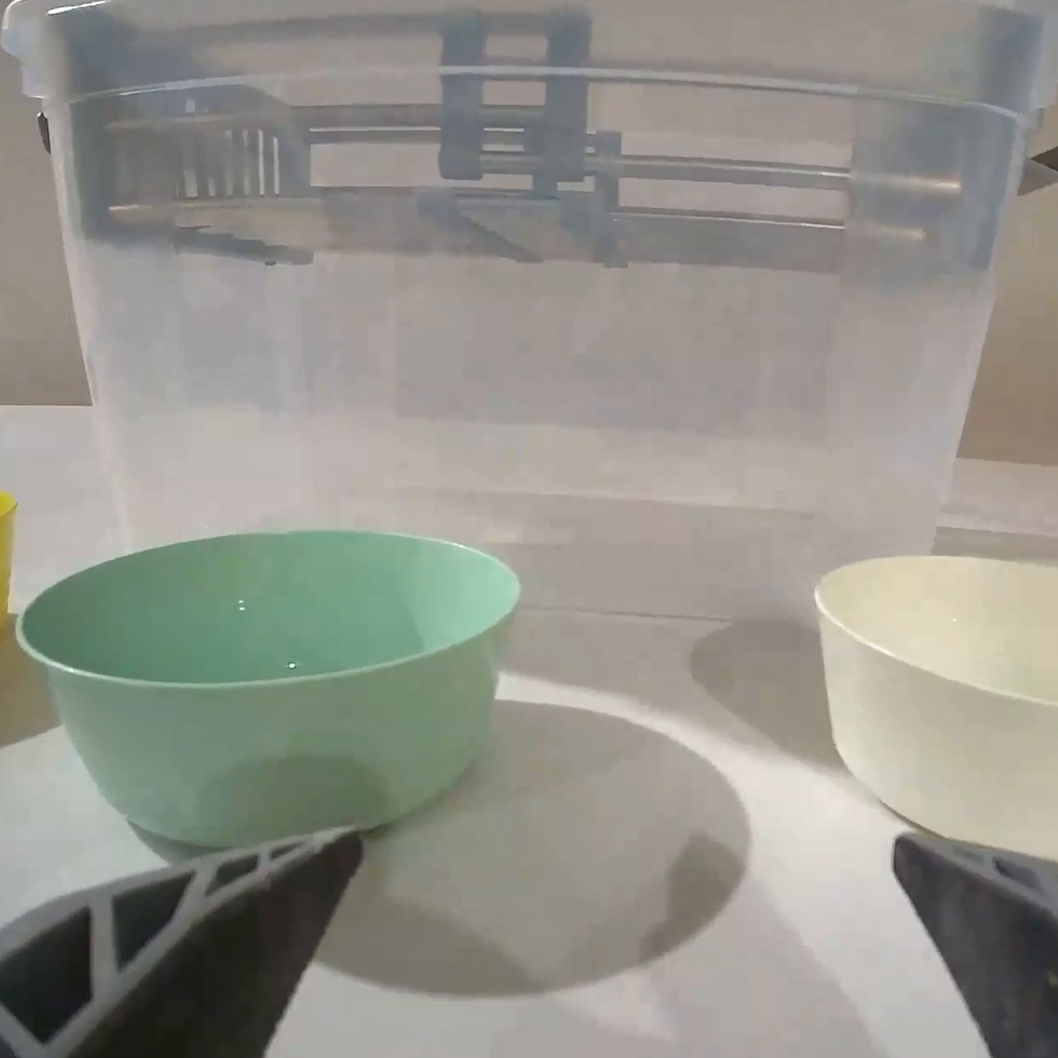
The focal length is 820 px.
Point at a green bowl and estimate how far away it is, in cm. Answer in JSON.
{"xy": [272, 684], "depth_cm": 14.6}
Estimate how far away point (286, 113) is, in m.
0.259
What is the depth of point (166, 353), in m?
0.293
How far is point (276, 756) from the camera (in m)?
0.156
